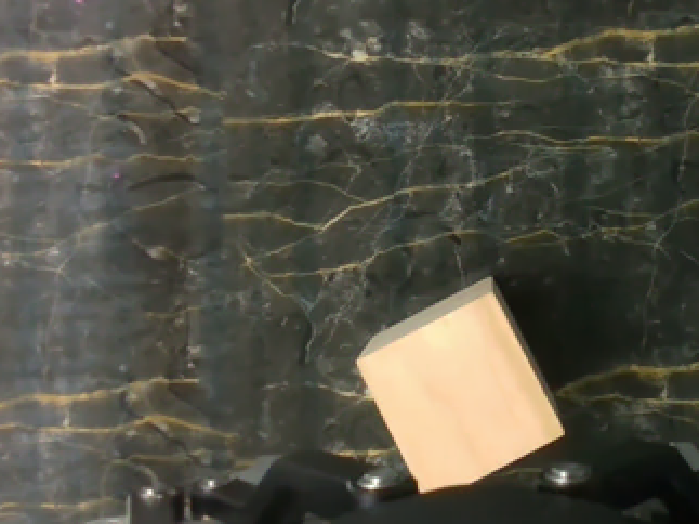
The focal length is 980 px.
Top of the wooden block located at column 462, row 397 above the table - 6.2 centimeters
